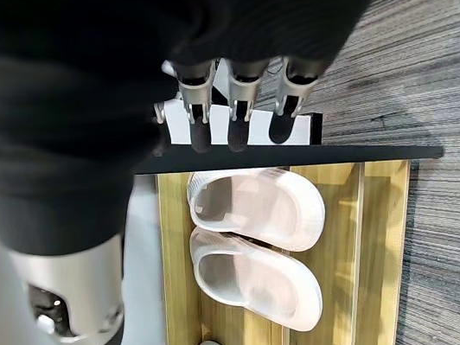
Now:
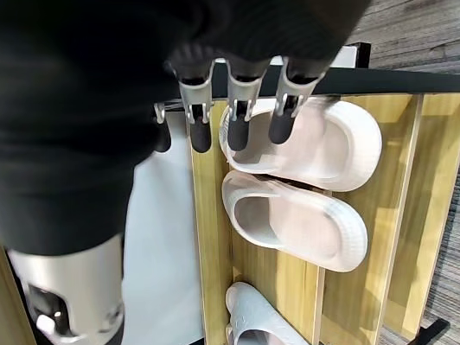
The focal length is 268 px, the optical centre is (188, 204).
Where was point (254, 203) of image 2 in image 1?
[219, 260]
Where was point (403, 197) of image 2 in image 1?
[357, 251]
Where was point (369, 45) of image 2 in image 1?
[321, 115]
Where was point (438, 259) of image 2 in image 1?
[400, 309]
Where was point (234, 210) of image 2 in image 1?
[199, 267]
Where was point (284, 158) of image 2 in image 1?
[244, 218]
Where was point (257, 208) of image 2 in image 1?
[222, 265]
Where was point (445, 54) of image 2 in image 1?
[384, 124]
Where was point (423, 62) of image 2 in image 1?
[367, 130]
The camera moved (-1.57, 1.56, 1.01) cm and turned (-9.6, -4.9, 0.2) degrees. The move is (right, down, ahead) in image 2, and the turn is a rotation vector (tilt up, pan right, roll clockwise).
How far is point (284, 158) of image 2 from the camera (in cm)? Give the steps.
Match in image 1: (244, 218)
Lens distortion: small
Corrected for the turn = (244, 218) rotated by (9.6, 4.9, -0.2) degrees = (269, 172)
Shift in x = 269 - 284 = -15 px
Pixels from centre = 269 - 188 = 81 px
Depth = (focal length × move right - pixels from centre × move ahead) / shift = (268 × (-1.57) - 81 × 1.01) / (-15) = (-420.76 - 81.81) / (-15) = -502.57 / (-15) = 33.5 cm
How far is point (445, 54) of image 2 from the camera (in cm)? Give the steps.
Match in image 1: (384, 124)
Lens distortion: too large to triangulate
Estimated depth ≈ 50.9 cm
